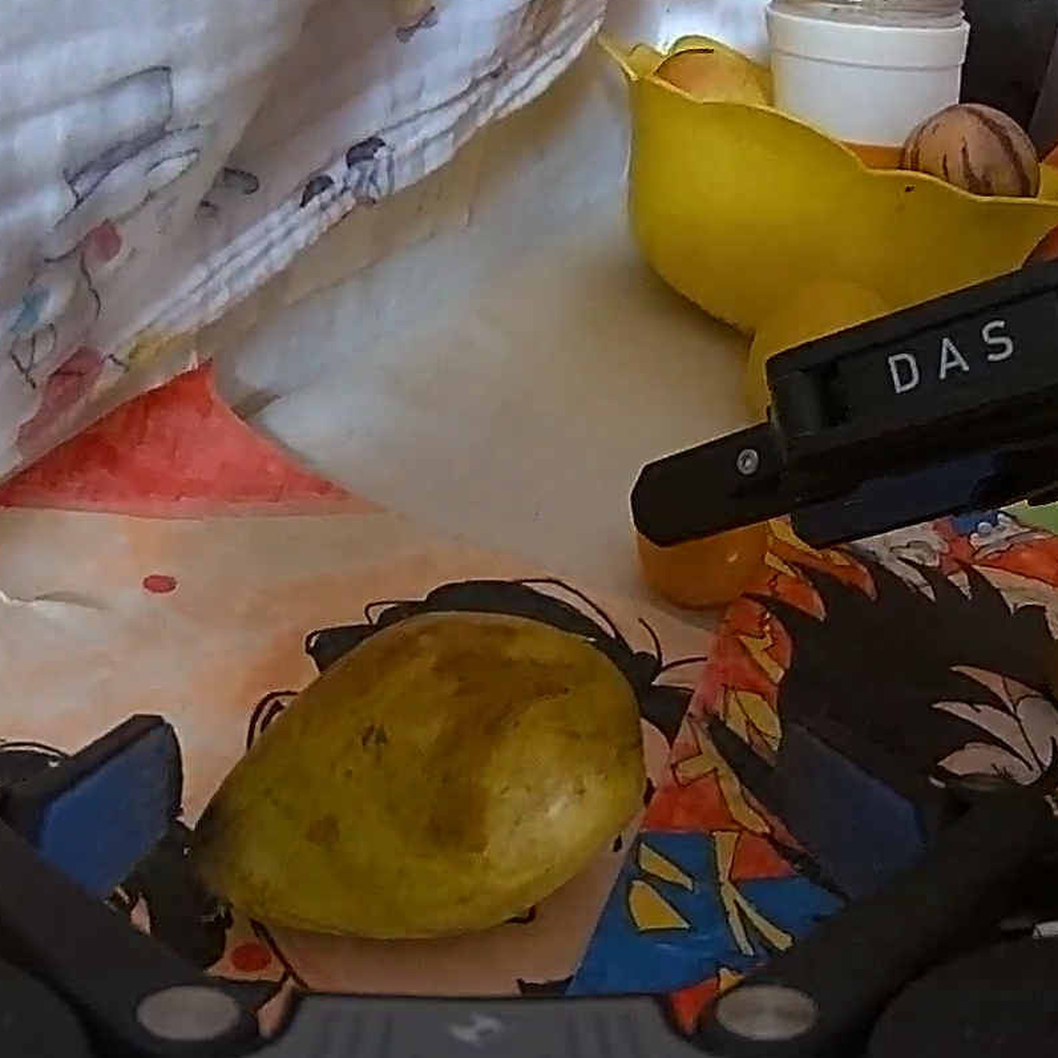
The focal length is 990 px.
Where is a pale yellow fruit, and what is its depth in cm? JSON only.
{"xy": [457, 762], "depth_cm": 13.4}
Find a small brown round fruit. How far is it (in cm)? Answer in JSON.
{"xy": [974, 150], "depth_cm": 29.7}
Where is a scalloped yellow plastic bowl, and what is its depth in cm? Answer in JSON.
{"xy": [746, 204], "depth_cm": 33.8}
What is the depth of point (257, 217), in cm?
21.7
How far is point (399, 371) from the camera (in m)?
0.317
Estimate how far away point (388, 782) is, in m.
0.134
